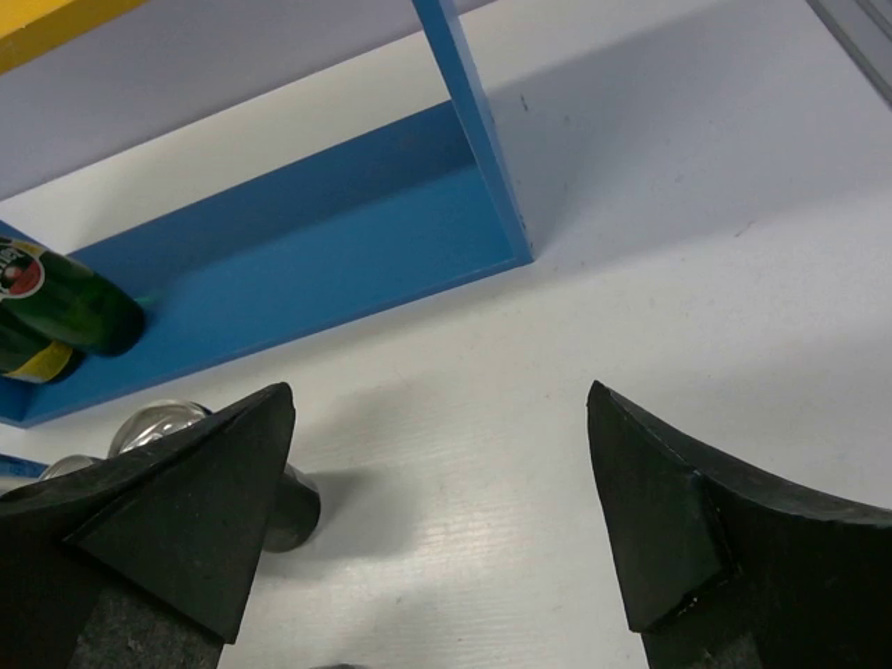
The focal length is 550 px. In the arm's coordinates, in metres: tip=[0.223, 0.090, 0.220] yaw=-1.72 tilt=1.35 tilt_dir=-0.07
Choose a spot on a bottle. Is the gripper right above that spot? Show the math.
Bottle: pixel (57, 296)
Spot straight below the gripper: (567, 514)
Error right in the image ≈ -0.380 m
Error up in the image ≈ 0.168 m
Image right, in the arm's axes = (cos(yaw), sin(yaw)) = (cos(-1.72), sin(-1.72)) = (-0.149, -0.989)
Image up, in the arm's axes = (-sin(yaw), cos(yaw)) = (0.989, -0.149)
Move = error right × image right + error up × image up = -0.380 × (-0.149, -0.989) + 0.168 × (0.989, -0.149) = (0.223, 0.351) m
Goal = tip + move = (0.223, 0.090) + (0.223, 0.351) = (0.446, 0.441) m
Distance to move = √(0.223² + 0.351²) = 0.416 m
Lined up (within 0.02 m)? 0.416 ≥ 0.02, so no
